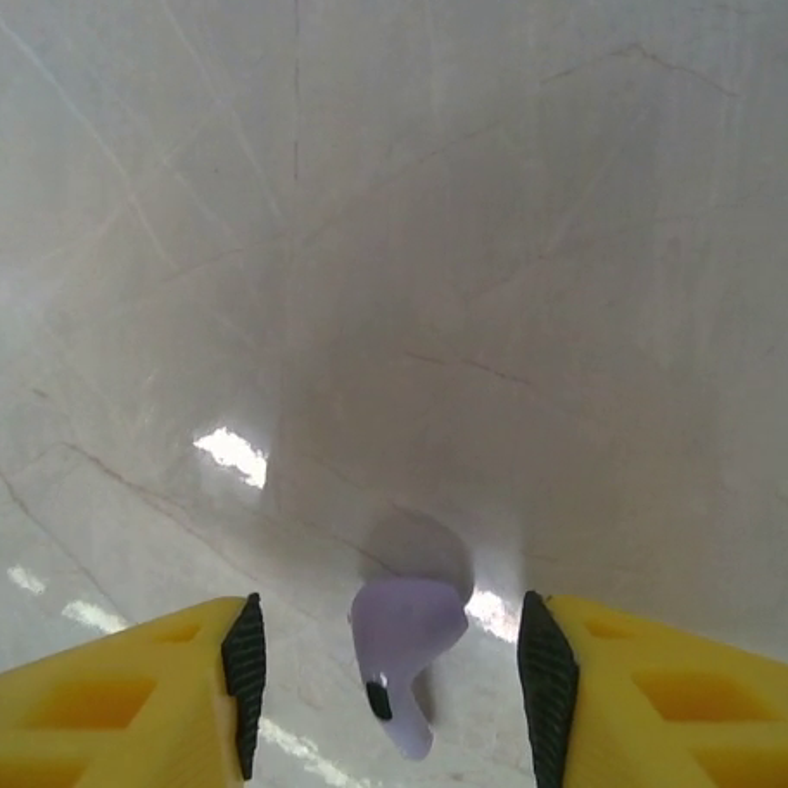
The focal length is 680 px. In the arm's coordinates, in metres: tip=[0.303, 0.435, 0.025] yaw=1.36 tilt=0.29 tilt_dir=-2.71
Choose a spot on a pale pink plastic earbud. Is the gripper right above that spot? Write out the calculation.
Pale pink plastic earbud: at (408, 619)
Going straight down, the gripper lands at: (389, 631)
Offset right in the image ≈ 0.003 m
Offset up in the image ≈ 0.002 m
Image right, in the arm's axes = (cos(yaw), sin(yaw)) = (cos(1.36), sin(1.36)) = (0.209, 0.978)
Image up, in the arm's axes = (-sin(yaw), cos(yaw)) = (-0.978, 0.209)
Move = offset right * image right + offset up * image up = 0.003 * (0.209, 0.978) + 0.002 * (-0.978, 0.209) = (-0.001, 0.003) m
New position = tip + move = (0.303, 0.435) + (-0.001, 0.003) = (0.302, 0.438) m
Length of the move = sqrt((-0.001)^2 + 0.003^2) = 0.003 m
Lined up (within 0.02 m)? 0.003 < 0.02, so yes
